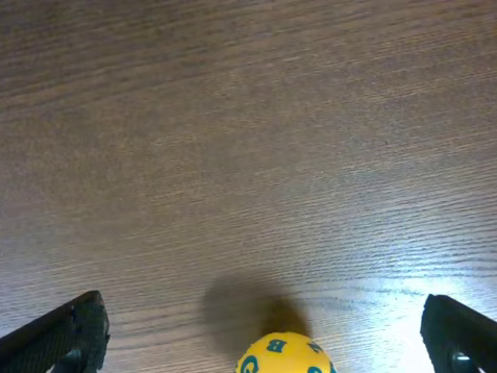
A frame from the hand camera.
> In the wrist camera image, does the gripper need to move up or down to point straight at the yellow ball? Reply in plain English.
Move the hand down.
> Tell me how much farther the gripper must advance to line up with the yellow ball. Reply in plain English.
Around 6.4 centimeters forward.
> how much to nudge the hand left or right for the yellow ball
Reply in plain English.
About 0.9 centimeters to the right.
